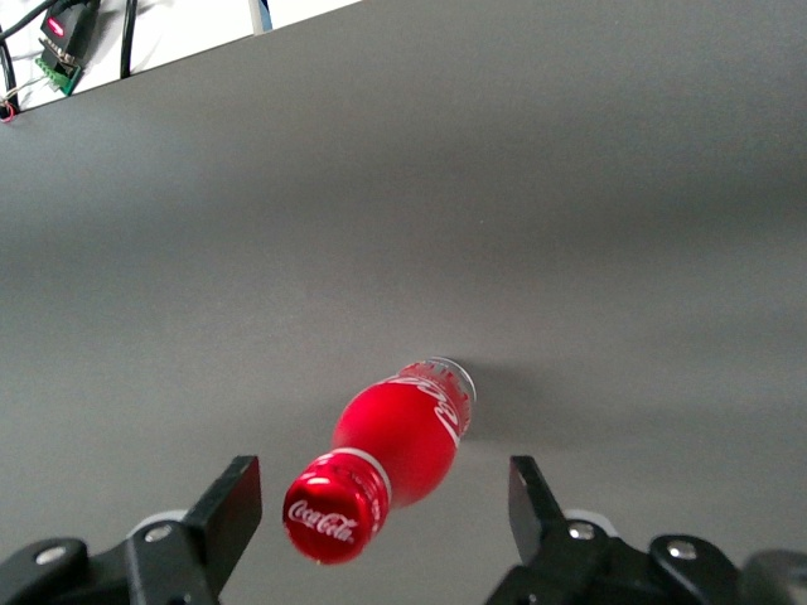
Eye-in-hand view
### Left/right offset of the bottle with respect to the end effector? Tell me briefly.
From here, 0.6 centimetres to the right.

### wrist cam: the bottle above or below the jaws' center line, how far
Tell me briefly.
Roughly 1.1 centimetres up.

